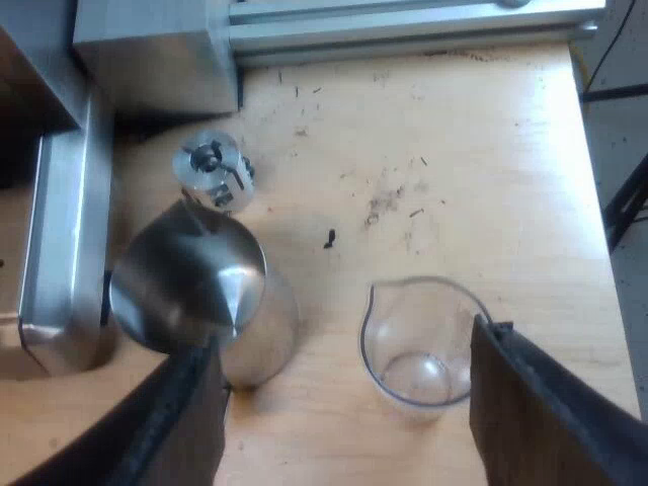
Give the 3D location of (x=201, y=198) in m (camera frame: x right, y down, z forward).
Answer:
(-0.079, -0.033, 0.374)

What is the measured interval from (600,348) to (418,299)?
4.07 inches

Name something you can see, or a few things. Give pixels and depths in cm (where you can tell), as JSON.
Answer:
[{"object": "counter", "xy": [456, 153], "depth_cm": 40.0}, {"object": "measuring glass", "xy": [421, 349]}, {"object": "metal jug", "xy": [204, 294], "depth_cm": 32.2}]

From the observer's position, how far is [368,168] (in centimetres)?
40.1

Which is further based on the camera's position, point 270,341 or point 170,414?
point 270,341

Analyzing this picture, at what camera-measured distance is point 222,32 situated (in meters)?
0.39

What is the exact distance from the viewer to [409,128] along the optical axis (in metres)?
0.41

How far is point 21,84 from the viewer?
325mm

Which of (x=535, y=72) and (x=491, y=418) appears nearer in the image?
(x=491, y=418)

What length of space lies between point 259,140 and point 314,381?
0.543ft

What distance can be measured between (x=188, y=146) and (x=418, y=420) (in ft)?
0.68

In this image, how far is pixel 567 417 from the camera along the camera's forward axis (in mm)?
85

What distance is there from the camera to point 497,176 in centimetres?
39.2

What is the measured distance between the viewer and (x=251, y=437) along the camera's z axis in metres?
0.34

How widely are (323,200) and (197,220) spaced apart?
0.364 feet

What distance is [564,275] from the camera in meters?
0.36

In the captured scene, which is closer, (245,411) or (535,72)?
(245,411)

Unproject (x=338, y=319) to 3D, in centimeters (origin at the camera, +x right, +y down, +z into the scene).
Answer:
(0.3, 3.9, 36.5)
